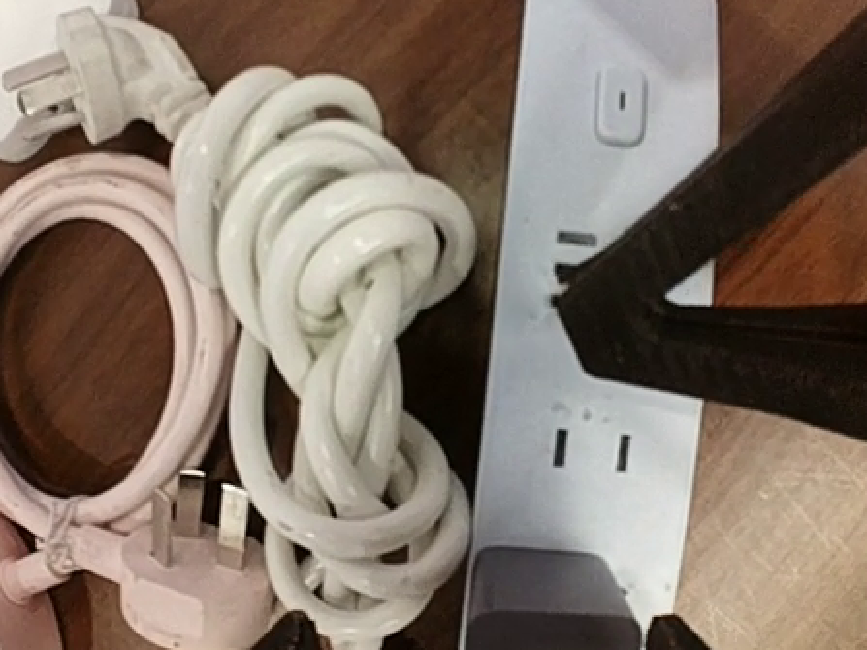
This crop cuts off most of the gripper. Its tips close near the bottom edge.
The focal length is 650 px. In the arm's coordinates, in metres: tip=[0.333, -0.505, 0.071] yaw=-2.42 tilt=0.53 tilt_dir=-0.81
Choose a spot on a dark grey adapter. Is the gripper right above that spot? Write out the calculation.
Dark grey adapter: pixel (555, 635)
Where the gripper would land: (481, 648)
Gap right in the image ≈ 0.012 m
Gap up in the image ≈ 0.003 m
Image right, in the arm's axes = (cos(yaw), sin(yaw)) = (cos(-2.42), sin(-2.42)) = (-0.751, -0.661)
Image up, in the arm's axes = (-sin(yaw), cos(yaw)) = (0.661, -0.751)
Move = gap right × image right + gap up × image up = 0.012 × (-0.751, -0.661) + 0.003 × (0.661, -0.751) = (-0.007, -0.010) m
New position = tip + move = (0.333, -0.505) + (-0.007, -0.010) = (0.326, -0.515) m
Length of the move = √((-0.007)² + (-0.010)²) = 0.012 m
Lined up (within 0.02 m)? 0.012 < 0.02, so yes
